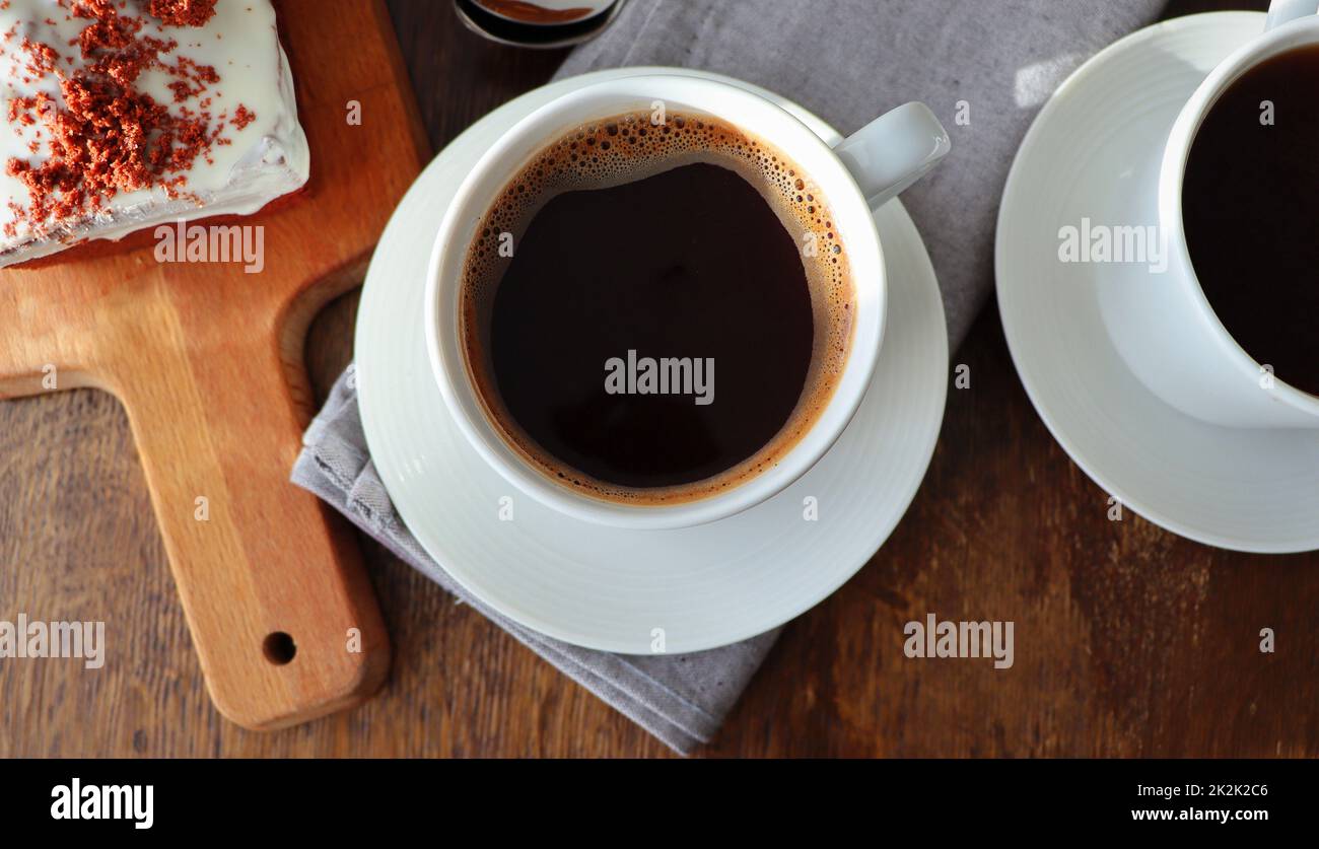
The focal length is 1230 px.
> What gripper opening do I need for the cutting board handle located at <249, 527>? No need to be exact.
Around 4 centimeters
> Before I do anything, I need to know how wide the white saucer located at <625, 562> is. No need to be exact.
Around 14 centimeters
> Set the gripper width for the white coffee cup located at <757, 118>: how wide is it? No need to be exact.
Around 9 centimeters
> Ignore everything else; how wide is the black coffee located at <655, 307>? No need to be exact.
Around 9 centimeters
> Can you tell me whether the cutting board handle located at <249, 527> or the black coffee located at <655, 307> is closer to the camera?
The black coffee
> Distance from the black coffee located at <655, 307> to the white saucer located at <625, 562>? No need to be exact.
Around 6 centimeters
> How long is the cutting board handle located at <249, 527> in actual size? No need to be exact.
Around 11 centimeters
